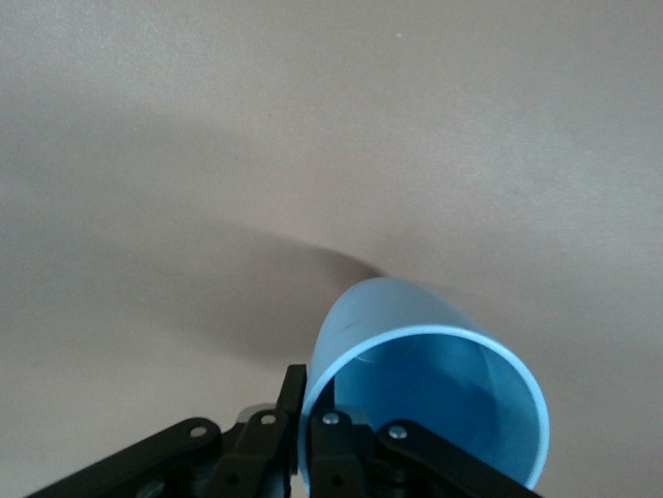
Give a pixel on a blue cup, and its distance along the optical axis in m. <415, 385>, 0.197 meters
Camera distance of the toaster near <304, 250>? I can't answer that: there isn't a toaster in the photo.
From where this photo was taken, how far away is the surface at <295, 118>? Approximately 0.206 meters.
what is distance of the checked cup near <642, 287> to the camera I'd need a view that shows the checked cup, and this one doesn't.
